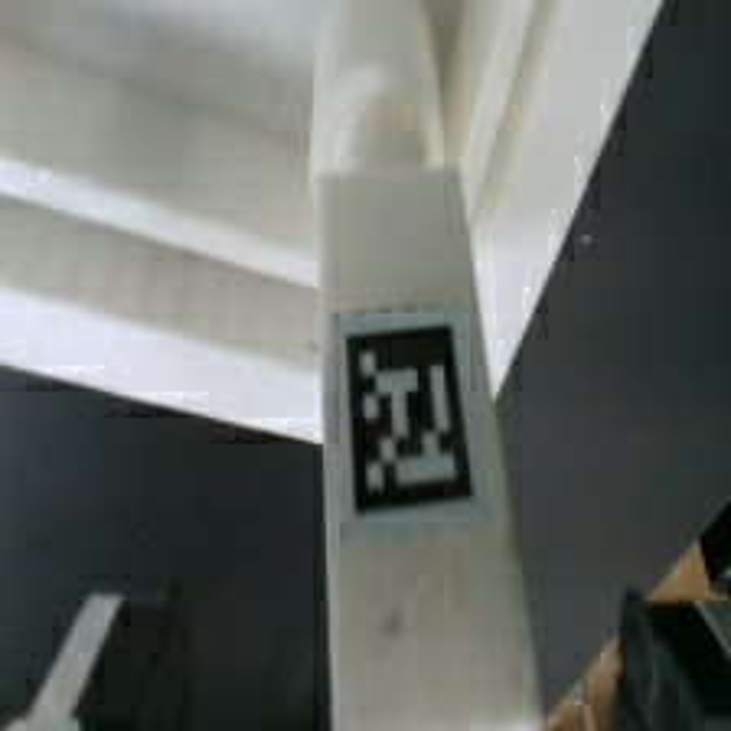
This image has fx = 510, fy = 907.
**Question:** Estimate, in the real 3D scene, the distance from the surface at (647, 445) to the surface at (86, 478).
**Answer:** 0.244 m

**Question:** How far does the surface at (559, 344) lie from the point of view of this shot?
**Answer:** 0.194 m

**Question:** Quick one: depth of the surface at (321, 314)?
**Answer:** 0.097 m

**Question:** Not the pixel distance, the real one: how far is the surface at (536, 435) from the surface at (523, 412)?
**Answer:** 0.012 m

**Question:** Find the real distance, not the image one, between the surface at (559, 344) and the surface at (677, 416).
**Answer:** 0.061 m

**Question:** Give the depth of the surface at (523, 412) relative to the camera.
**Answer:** 0.211 m

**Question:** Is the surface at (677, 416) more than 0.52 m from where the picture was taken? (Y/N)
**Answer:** N

